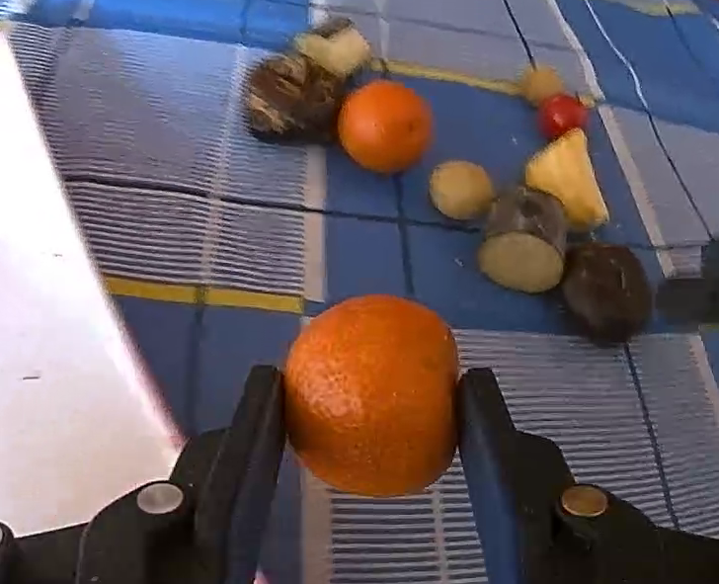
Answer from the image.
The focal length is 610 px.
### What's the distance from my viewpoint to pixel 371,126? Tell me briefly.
Depth: 0.244 metres.

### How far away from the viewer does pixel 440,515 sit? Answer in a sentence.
It's roughly 0.186 metres from the lens.

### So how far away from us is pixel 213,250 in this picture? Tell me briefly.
Maybe 0.224 metres.

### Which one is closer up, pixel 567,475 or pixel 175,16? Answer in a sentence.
That's pixel 567,475.

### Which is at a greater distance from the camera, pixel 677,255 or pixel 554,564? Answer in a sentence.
Pixel 677,255 is more distant.

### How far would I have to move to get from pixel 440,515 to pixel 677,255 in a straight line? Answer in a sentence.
That's roughly 0.185 metres.

